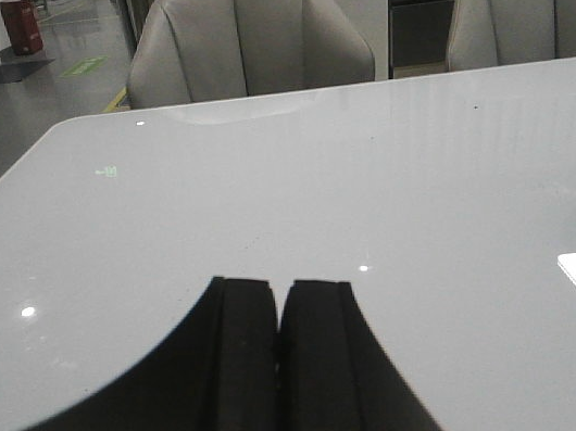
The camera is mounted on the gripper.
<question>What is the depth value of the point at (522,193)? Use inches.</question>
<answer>19.5 inches</answer>
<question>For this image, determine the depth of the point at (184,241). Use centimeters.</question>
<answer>48.8 centimeters</answer>
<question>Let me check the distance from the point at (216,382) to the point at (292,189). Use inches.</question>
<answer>18.7 inches</answer>
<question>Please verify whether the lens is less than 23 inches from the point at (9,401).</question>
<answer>yes</answer>
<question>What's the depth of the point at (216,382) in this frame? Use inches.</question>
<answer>3.3 inches</answer>
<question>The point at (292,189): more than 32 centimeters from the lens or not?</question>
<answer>yes</answer>
